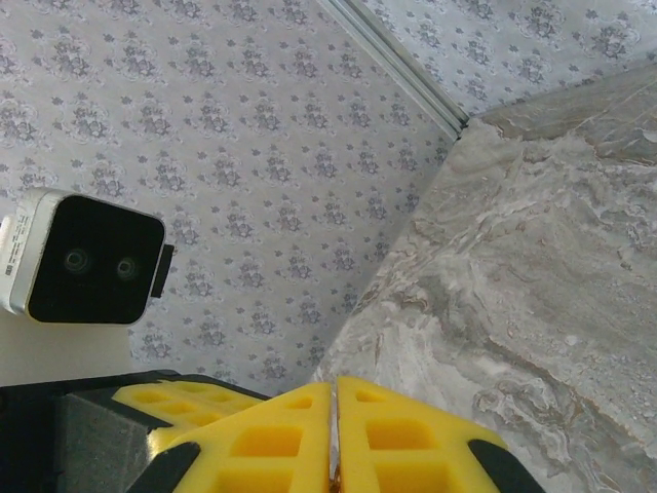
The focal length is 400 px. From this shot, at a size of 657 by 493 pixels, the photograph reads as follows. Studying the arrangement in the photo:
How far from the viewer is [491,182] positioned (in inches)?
22.86

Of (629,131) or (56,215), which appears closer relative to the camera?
(56,215)

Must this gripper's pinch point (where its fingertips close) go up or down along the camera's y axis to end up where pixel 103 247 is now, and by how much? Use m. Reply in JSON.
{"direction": "up", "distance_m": 0.035}

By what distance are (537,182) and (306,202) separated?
1.199 ft

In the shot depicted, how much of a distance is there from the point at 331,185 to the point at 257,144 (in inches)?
5.84

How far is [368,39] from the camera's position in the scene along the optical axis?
71.1cm

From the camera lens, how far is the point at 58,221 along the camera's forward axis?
0.12 m

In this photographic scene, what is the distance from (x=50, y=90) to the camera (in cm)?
54.7

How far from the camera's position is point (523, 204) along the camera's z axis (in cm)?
50.3

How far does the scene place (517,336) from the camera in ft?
1.32

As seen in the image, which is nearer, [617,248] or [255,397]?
[255,397]

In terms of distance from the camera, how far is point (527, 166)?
539 millimetres

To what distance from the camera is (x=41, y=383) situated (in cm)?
11.7

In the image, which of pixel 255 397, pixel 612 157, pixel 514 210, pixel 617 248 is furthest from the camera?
pixel 514 210

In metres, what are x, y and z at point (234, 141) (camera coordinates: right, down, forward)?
(-0.155, -0.172, 0.649)

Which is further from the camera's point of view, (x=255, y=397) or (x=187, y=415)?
(x=255, y=397)

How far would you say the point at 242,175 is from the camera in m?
0.66

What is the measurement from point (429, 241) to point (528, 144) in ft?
0.64

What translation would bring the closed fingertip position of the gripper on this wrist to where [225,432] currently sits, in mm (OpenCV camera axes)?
(-19, -4, -26)

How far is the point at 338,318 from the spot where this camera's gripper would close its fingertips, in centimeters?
66.7

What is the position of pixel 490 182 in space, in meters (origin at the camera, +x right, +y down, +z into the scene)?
(0.234, -0.094, 0.583)

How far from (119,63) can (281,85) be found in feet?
0.80

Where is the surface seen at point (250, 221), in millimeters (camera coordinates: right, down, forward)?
(-132, -43, 671)

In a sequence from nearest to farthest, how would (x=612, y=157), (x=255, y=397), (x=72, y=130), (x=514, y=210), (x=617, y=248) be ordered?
(x=255, y=397), (x=617, y=248), (x=612, y=157), (x=514, y=210), (x=72, y=130)

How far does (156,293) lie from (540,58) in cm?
62.8

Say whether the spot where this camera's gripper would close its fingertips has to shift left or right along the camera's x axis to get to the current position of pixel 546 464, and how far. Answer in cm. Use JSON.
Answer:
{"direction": "right", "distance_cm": 17.1}

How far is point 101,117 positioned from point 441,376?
1.894 feet
